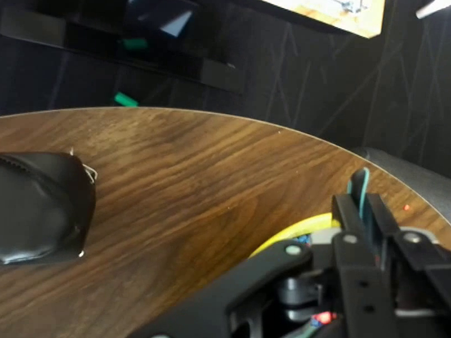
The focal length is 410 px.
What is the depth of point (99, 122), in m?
0.240
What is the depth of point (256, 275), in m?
0.107
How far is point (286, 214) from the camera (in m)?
0.295
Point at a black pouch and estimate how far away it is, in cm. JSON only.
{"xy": [27, 207], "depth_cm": 18.3}
